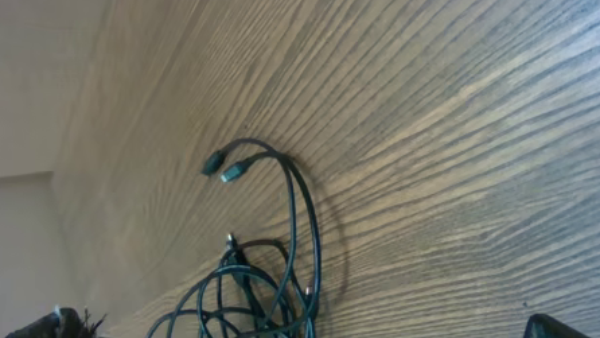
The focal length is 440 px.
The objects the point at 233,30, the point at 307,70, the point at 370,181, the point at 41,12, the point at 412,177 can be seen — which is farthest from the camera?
the point at 41,12

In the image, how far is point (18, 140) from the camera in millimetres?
826

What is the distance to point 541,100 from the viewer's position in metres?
0.200

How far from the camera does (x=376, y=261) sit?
11.60 inches

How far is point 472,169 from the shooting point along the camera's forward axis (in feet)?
0.759

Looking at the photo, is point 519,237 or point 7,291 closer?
point 519,237

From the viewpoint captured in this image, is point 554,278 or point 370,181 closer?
point 554,278

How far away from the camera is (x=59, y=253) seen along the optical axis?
40.12 inches

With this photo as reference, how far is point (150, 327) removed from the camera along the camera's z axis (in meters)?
0.664

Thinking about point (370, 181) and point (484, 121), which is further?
point (370, 181)

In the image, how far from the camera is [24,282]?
3.143 ft

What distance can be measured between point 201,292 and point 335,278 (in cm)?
21.3

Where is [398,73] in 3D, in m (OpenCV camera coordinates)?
(0.059, -0.056, 0.257)

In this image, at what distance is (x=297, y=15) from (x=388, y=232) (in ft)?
0.542

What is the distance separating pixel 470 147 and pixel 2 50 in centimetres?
63.1

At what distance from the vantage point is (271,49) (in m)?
0.342

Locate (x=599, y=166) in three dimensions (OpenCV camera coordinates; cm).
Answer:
(13.1, -0.1, 18.6)

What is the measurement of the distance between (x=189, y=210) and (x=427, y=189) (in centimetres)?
31.8

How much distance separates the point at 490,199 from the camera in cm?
22.6

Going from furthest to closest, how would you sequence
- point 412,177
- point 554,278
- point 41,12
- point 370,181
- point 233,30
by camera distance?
point 41,12 > point 233,30 > point 370,181 > point 412,177 > point 554,278

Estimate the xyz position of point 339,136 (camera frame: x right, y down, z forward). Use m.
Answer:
(0.028, -0.022, 0.302)

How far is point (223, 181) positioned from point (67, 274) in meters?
0.780

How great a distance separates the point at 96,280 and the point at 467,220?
81.7cm
